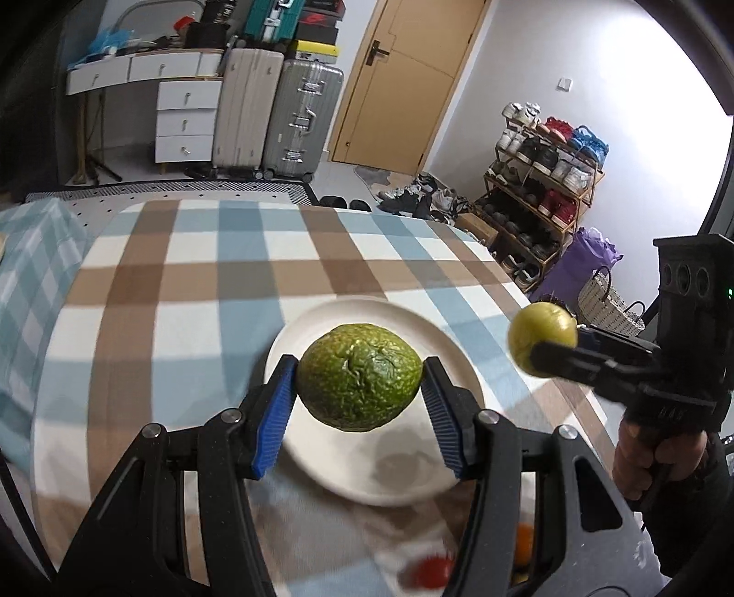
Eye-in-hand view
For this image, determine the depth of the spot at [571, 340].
Roughly 12.5 centimeters.

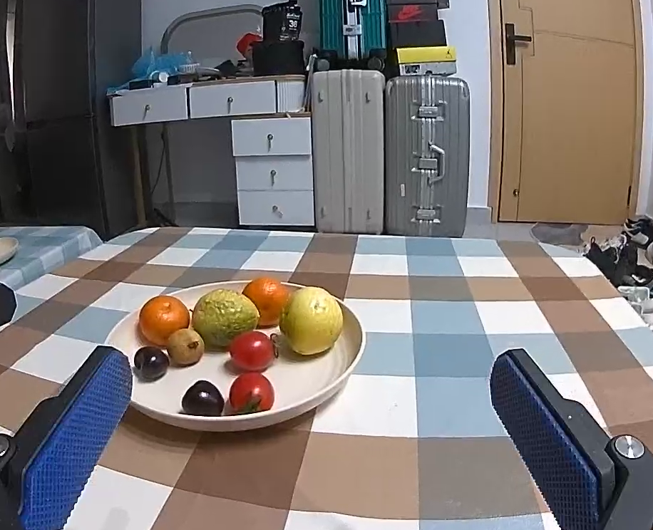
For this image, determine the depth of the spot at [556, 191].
Roughly 218.3 centimeters.

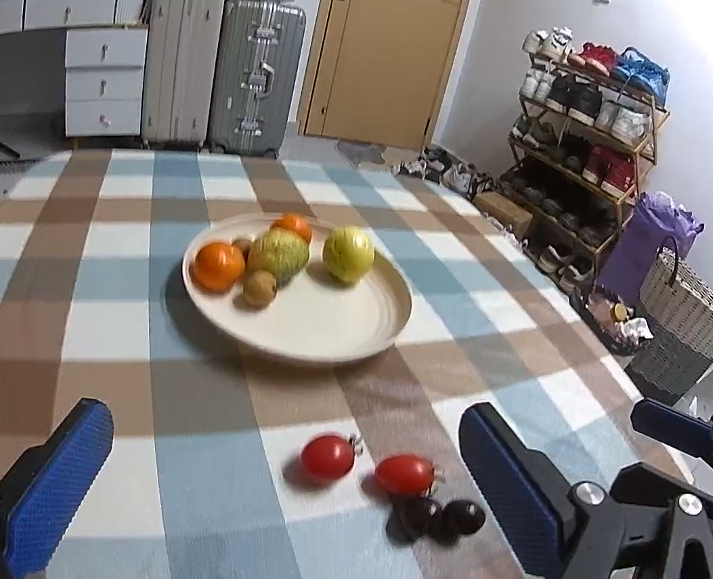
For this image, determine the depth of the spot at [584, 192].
Roughly 165.3 centimeters.

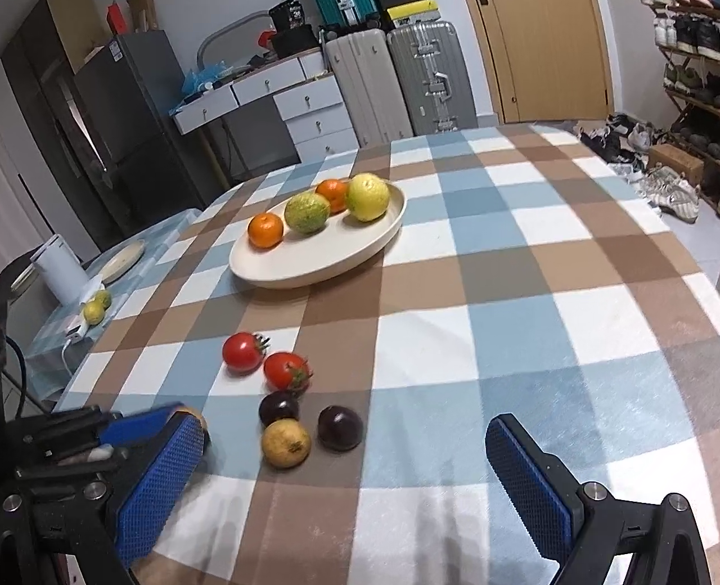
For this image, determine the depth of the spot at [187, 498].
Roughly 17.4 centimeters.

